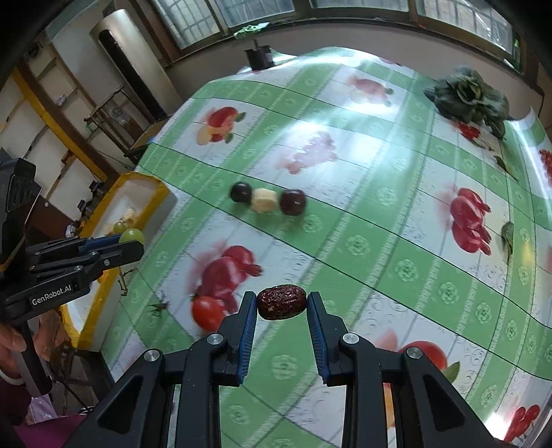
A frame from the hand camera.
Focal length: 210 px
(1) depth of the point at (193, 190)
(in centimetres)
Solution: 29.7 cm.
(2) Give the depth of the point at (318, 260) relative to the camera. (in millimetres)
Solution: 195 mm.
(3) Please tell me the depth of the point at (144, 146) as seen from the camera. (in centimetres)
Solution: 116.4 cm.
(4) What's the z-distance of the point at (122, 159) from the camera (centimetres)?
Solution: 156.1 cm.
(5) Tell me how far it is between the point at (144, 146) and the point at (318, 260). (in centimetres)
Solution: 154.0 cm.
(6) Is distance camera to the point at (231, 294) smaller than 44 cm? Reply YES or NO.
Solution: YES.
